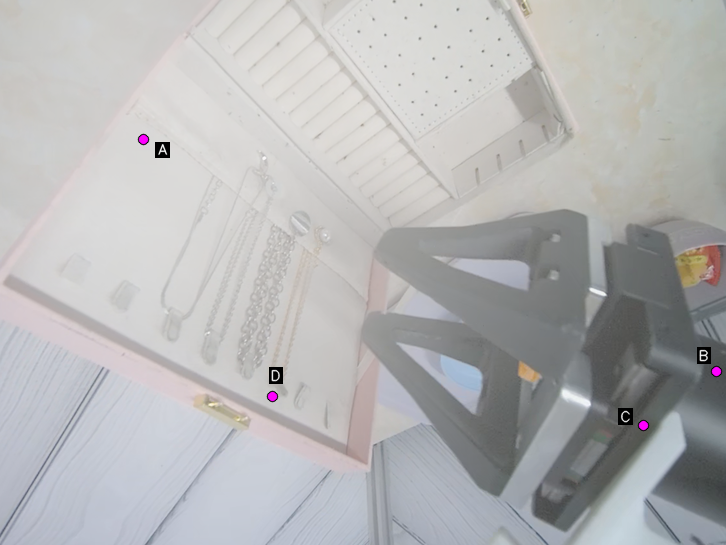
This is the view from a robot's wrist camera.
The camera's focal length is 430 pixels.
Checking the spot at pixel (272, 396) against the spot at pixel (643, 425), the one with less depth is the spot at pixel (643, 425).
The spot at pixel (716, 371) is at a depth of 15.3 cm.
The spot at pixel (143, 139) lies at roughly 23.5 cm from the camera.
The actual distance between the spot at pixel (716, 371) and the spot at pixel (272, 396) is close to 20.9 cm.
